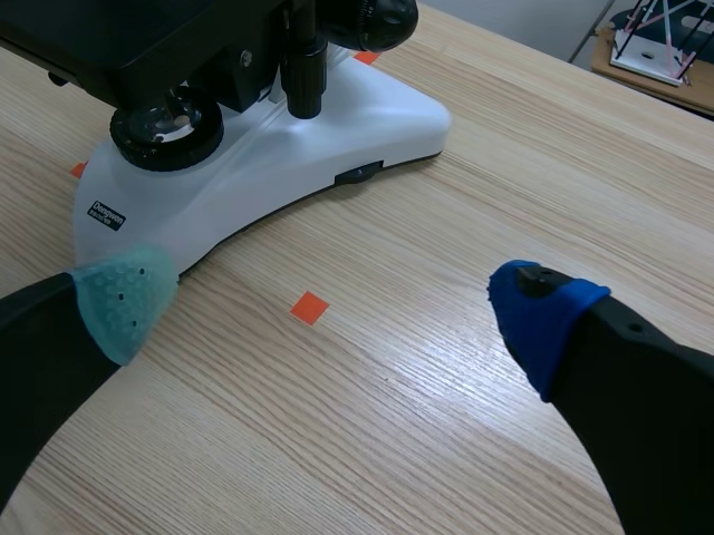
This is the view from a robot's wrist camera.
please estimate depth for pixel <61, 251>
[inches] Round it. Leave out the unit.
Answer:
12
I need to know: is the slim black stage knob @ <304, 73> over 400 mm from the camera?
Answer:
No
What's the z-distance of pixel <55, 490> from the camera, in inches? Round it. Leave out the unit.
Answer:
9
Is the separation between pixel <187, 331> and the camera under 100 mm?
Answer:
No
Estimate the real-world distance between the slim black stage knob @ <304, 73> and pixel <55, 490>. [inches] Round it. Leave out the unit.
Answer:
11
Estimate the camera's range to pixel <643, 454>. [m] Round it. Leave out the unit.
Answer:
0.07
